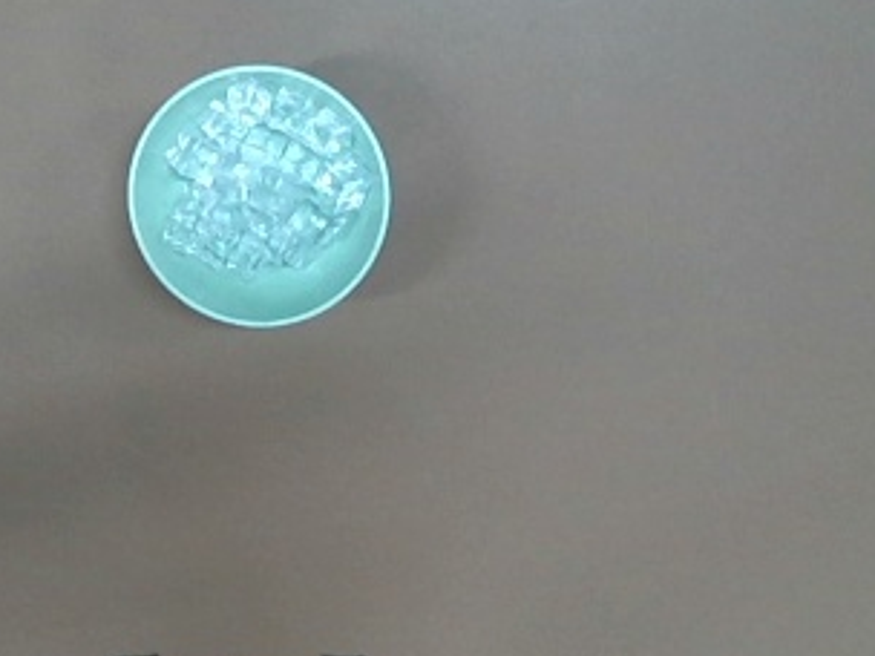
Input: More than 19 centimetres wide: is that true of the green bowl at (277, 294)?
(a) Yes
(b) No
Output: (b) No
